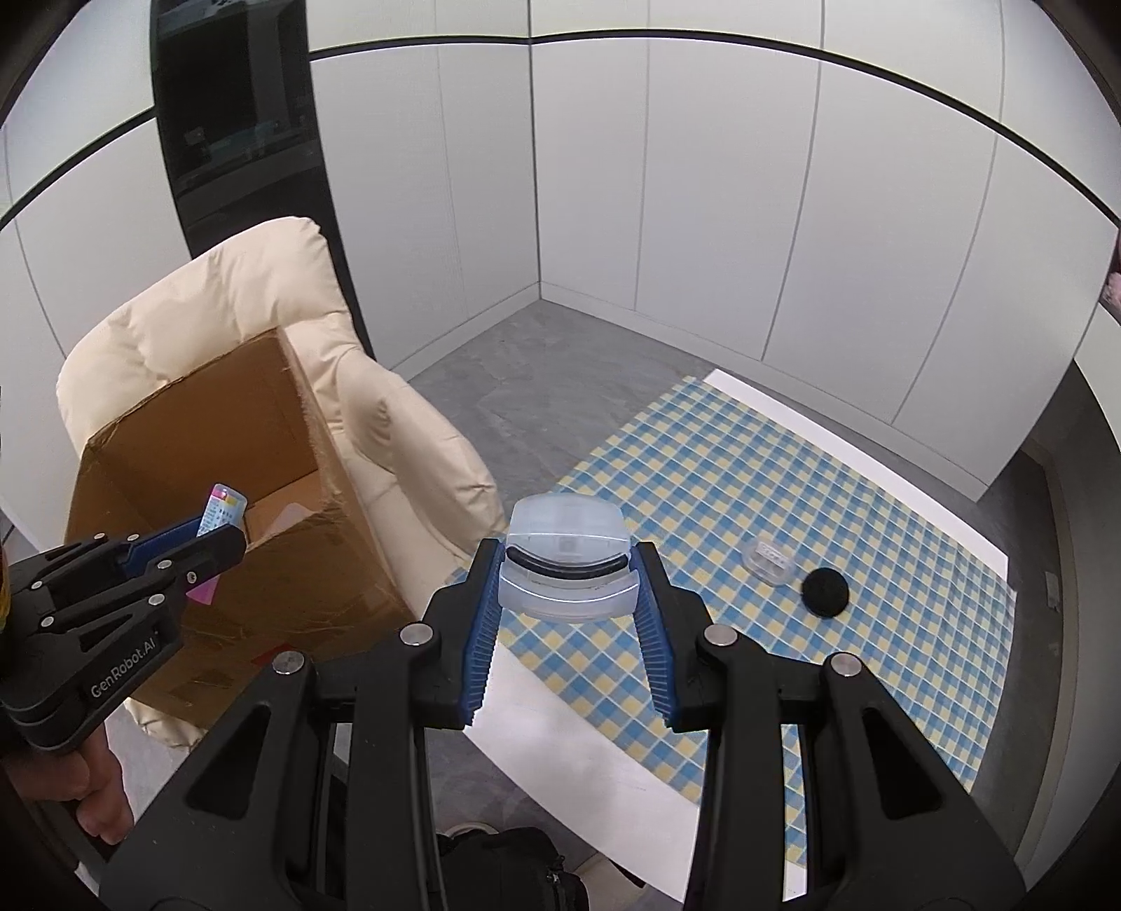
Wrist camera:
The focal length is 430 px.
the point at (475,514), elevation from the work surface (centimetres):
2.4
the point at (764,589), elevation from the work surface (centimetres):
0.0
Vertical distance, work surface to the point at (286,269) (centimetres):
18.9
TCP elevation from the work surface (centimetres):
24.5
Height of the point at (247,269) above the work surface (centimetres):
20.9
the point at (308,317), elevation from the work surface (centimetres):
11.5
